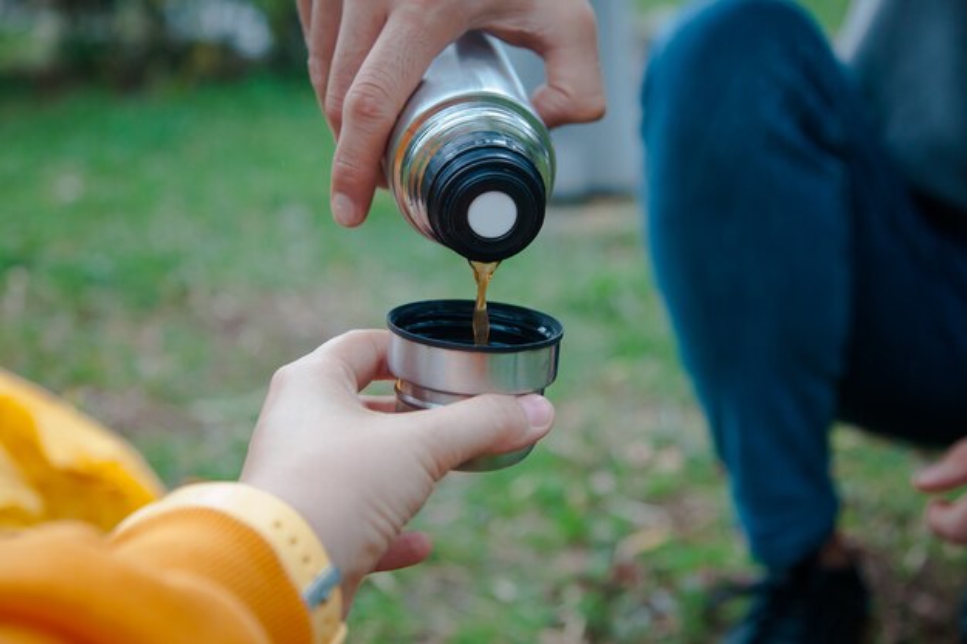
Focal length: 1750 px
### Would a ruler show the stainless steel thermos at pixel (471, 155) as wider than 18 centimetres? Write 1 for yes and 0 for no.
0

